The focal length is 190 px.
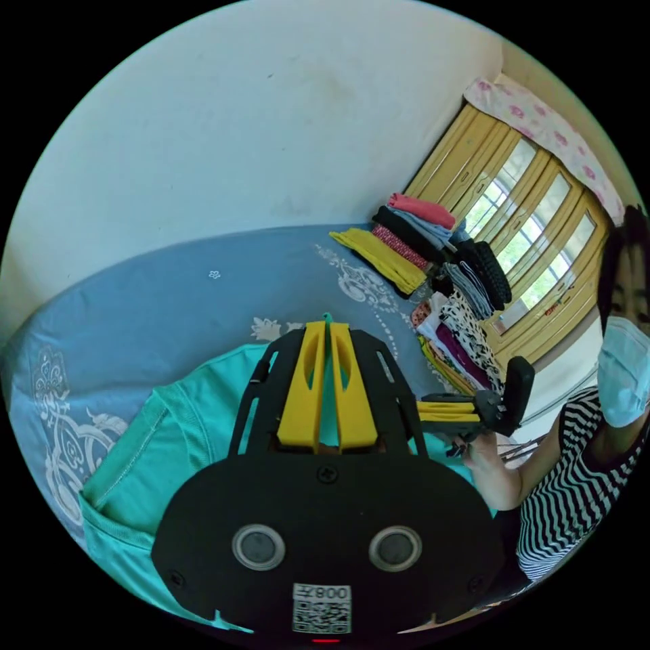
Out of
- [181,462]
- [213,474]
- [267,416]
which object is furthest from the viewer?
[181,462]

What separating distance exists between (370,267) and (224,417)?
73.2 cm

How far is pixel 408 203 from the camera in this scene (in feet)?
2.863

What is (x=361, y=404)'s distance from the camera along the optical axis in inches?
2.88

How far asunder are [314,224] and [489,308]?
1.090 m

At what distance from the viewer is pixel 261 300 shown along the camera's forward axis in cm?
38.4

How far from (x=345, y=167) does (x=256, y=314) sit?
0.789 metres

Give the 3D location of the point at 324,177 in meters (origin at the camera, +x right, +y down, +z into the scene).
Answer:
(-0.018, -0.630, 0.636)

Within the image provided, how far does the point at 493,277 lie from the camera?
2.720 ft

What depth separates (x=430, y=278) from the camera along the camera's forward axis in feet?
3.537

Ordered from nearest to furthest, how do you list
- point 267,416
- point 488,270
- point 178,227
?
point 267,416 → point 178,227 → point 488,270

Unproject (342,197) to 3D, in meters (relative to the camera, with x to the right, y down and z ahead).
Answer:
(0.069, -0.669, 0.819)

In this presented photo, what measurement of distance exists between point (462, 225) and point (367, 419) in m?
1.797

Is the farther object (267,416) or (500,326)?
(500,326)

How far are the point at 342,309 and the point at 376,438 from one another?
44.9 cm

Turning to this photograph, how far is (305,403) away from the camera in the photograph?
0.074 m

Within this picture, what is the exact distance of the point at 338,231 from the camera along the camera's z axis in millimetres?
882

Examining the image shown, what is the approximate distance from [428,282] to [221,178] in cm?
113.8

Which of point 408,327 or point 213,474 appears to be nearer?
point 213,474

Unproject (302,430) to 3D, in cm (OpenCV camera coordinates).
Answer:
(-1.0, 3.7, 6.4)

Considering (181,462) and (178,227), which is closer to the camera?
(181,462)

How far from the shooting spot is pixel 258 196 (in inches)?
19.65

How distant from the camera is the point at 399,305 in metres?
0.678
